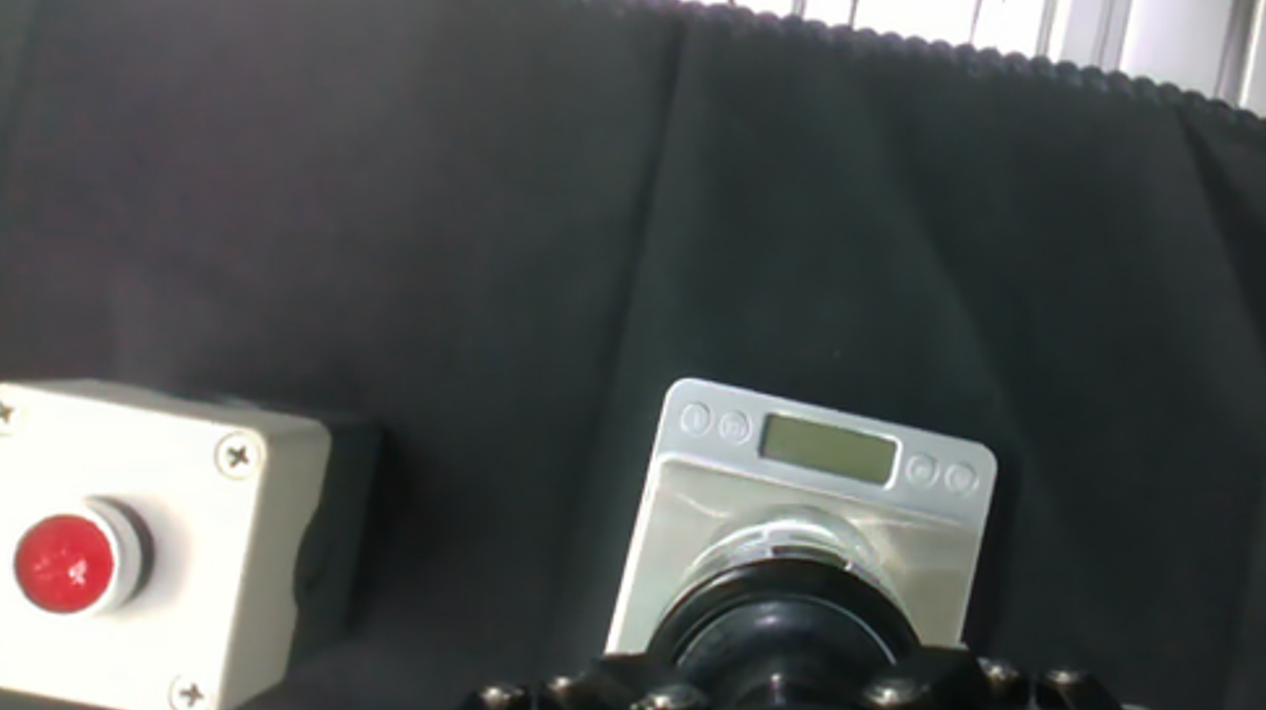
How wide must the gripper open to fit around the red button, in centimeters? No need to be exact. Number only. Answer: 2
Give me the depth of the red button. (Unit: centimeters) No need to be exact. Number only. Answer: 28
